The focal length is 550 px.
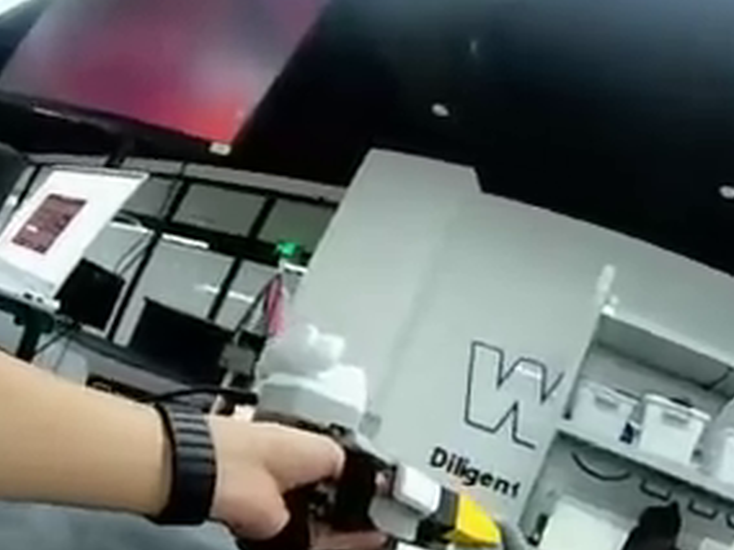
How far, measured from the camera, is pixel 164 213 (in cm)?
480.9

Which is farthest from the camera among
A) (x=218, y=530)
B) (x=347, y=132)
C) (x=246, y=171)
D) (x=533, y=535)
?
(x=246, y=171)

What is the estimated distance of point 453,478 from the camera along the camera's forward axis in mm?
2733

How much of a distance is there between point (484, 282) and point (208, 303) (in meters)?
2.242

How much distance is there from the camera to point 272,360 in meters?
0.344

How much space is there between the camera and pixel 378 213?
128.76 inches

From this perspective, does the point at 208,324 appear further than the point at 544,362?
Yes

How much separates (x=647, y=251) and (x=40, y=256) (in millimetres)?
3071

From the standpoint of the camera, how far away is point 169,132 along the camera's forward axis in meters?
0.790

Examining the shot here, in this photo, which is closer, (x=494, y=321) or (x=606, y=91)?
(x=606, y=91)

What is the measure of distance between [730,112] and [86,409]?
2.634m

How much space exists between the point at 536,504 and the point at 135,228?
4.195 metres

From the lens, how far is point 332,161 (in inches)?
159.84

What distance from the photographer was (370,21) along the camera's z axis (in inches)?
107.40

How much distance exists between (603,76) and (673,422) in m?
1.619

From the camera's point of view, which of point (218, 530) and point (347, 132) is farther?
point (347, 132)

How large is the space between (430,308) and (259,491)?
9.502ft

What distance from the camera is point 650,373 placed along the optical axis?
254.7 cm

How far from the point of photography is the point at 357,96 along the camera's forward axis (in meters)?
3.321

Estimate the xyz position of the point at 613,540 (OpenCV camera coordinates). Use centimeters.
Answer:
(110.3, 114.7, 204.0)

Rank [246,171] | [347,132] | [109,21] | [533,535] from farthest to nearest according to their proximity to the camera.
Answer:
[246,171], [347,132], [533,535], [109,21]

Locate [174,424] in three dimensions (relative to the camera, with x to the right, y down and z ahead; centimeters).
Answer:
(-9.2, 6.6, 24.0)

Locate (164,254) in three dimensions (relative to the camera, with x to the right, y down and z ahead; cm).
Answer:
(-178.0, -26.1, 462.7)
